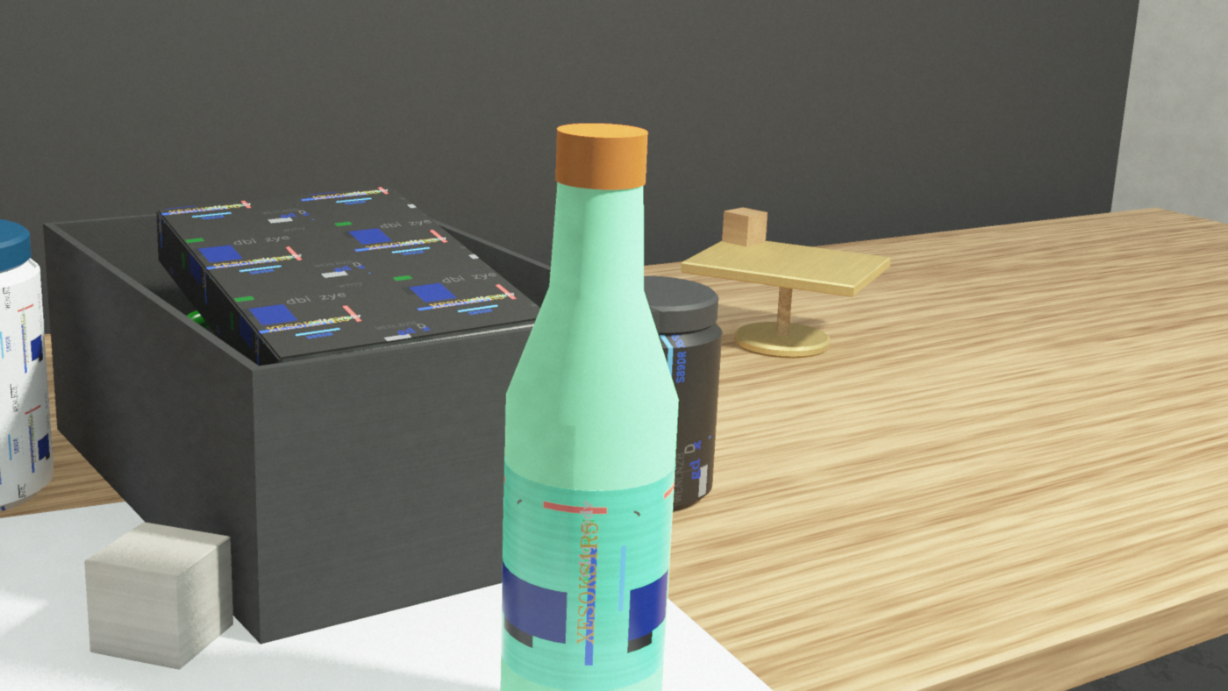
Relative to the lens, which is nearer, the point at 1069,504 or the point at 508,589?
the point at 508,589

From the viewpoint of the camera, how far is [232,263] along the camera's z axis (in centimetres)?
73.8

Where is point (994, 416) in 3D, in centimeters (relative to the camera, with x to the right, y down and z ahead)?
(24.0, 4.5, 95.9)

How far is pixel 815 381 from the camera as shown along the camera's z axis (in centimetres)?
101.4

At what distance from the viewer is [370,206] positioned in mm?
827

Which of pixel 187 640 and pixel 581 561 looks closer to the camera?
pixel 581 561

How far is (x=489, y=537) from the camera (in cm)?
68.8

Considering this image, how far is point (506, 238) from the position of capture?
130.5 centimetres

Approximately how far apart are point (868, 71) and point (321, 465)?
3.208 feet

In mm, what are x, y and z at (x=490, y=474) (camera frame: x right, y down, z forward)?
(-55, 58, 679)

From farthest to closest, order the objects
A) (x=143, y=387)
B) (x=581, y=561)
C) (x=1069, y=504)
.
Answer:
(x=1069, y=504) → (x=143, y=387) → (x=581, y=561)

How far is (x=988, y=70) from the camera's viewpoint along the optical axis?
1.565 m

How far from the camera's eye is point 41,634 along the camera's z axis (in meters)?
0.635

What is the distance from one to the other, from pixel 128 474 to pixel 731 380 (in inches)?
16.02

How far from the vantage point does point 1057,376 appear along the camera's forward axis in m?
1.045

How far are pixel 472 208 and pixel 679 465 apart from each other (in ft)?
1.820

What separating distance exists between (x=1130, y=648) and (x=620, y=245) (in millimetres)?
354
